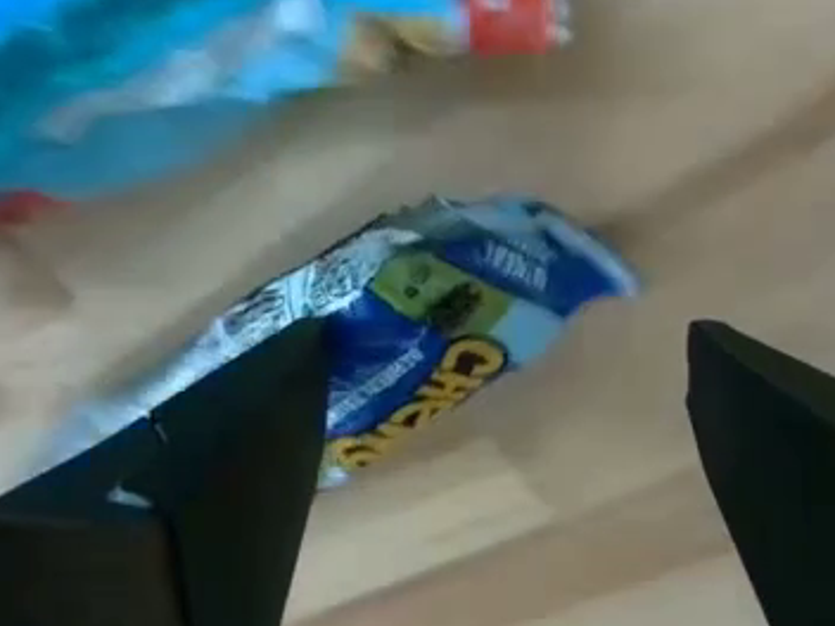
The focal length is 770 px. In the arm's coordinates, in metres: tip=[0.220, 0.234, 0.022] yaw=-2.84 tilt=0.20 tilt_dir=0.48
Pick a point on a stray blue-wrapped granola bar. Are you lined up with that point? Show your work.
Stray blue-wrapped granola bar: at (444, 292)
Spot straight below the gripper: (509, 352)
Offset right in the image: about -0.009 m
Offset up in the image: about 0.012 m
Image right, in the arm's axes = (cos(yaw), sin(yaw)) = (cos(-2.84), sin(-2.84)) = (-0.955, -0.297)
Image up, in the arm's axes = (-sin(yaw), cos(yaw)) = (0.297, -0.955)
Move = offset right * image right + offset up * image up = -0.009 * (-0.955, -0.297) + 0.012 * (0.297, -0.955) = (0.012, -0.009) m
Goal = tip + move = (0.220, 0.234) + (0.012, -0.009) = (0.232, 0.225) m
Length of the move = sqrt(0.012^2 + (-0.009)^2) = 0.015 m
Lined up (within 0.02 m)? 0.015 < 0.02, so yes
